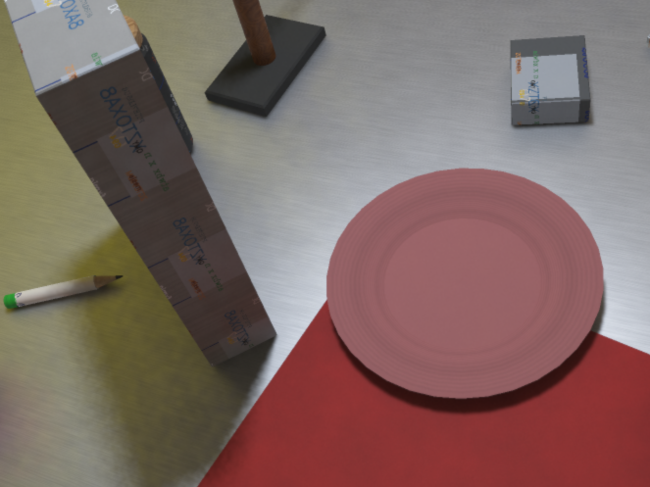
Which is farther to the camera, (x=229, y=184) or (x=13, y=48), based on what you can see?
(x=13, y=48)

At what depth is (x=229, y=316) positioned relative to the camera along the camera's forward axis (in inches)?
24.10

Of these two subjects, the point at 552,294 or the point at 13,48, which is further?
the point at 13,48

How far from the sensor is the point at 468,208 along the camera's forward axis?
68.1 centimetres

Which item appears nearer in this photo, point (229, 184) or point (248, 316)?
point (248, 316)

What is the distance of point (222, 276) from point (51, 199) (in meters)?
0.296

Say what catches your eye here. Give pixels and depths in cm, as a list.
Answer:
- box (127, 140): 45.9 cm
- marker (57, 290): 71.2 cm
- plate (465, 283): 64.3 cm

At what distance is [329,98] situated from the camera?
801mm

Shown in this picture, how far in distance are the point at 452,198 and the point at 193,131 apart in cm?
27.5

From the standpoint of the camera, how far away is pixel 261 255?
0.706 m

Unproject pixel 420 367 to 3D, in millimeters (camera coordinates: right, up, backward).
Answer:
(69, -90, -600)

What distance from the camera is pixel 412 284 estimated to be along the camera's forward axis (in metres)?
0.652

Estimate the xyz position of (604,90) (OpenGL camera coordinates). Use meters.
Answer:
(0.249, 0.136, -0.740)

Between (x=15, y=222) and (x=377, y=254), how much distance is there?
356 millimetres

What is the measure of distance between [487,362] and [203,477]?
220 mm

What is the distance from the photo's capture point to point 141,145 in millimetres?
465

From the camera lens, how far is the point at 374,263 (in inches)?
26.21

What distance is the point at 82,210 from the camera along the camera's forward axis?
77.8 centimetres
